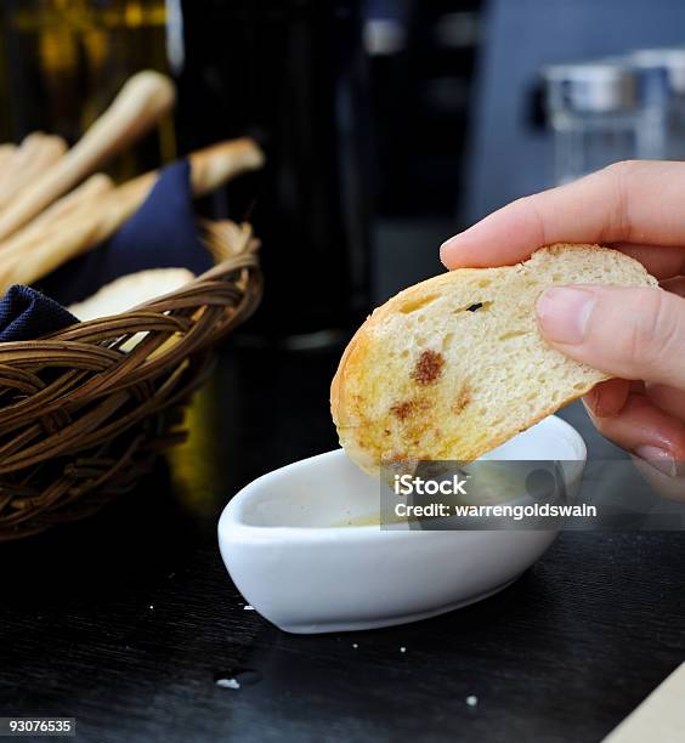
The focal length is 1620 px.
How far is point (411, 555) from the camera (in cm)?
37.3
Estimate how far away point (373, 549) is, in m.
0.370
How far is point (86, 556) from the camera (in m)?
0.439
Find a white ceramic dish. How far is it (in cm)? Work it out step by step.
Location: (368, 555)
Edges: (226, 566), (579, 475)
Apparent span = sqrt((579 - 226)**2 + (566 - 475)**2) = 365 px
Real span ~ 8.5 cm
Distance from the camera = focal length * real span / apparent span = 1620 * 8.5 / 365 = 37.7 cm
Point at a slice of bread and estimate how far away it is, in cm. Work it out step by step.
Location: (464, 361)
Edges: (340, 434), (637, 261)
Apparent span = sqrt((637 - 340)**2 + (434 - 261)**2) = 344 px
Real span ~ 8.5 cm
Distance from the camera = focal length * real span / apparent span = 1620 * 8.5 / 344 = 40.0 cm
